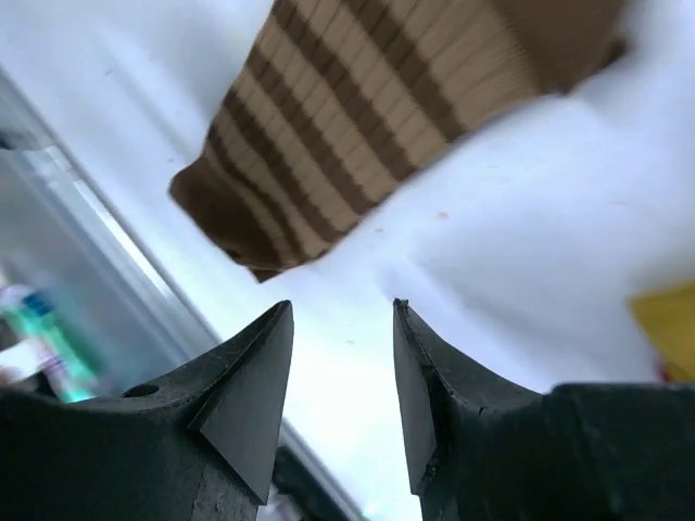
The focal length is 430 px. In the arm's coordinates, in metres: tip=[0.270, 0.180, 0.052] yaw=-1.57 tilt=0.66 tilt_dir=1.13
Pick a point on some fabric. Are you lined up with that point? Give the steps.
Fabric: pixel (353, 91)
Where the gripper would land if lowered straight down: (403, 254)
Error right in the image ≈ -0.019 m
Error up in the image ≈ 0.065 m
Image right, in the arm's axes = (cos(yaw), sin(yaw)) = (cos(-1.57), sin(-1.57)) = (0.001, -1.000)
Image up, in the arm's axes = (-sin(yaw), cos(yaw)) = (1.000, 0.001)
Move = error right × image right + error up × image up = -0.019 × (0.001, -1.000) + 0.065 × (1.000, 0.001) = (0.065, 0.019) m
Goal = tip + move = (0.270, 0.180) + (0.065, 0.019) = (0.335, 0.199) m
Distance to move = √(0.065² + 0.019²) = 0.068 m
Lined up (within 0.02 m)? 0.068 ≥ 0.02, so no
